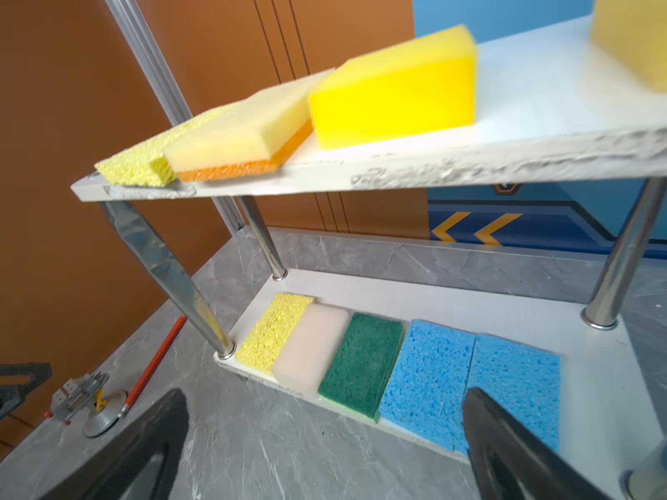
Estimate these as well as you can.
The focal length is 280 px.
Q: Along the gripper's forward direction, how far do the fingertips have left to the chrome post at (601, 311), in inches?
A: Roughly 7.2 in.
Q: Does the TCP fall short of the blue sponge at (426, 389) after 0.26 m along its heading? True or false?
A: False.
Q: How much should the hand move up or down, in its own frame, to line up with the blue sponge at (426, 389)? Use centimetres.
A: 18.7 cm down.
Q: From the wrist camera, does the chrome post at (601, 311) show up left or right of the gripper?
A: Right.
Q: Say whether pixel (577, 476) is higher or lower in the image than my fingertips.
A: Lower.
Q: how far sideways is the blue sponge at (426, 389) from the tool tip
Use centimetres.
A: 11.1 cm to the right.
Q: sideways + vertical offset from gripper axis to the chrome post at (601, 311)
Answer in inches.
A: 11.9 in to the right, 4.4 in down.
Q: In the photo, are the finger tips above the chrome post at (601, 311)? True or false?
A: False.
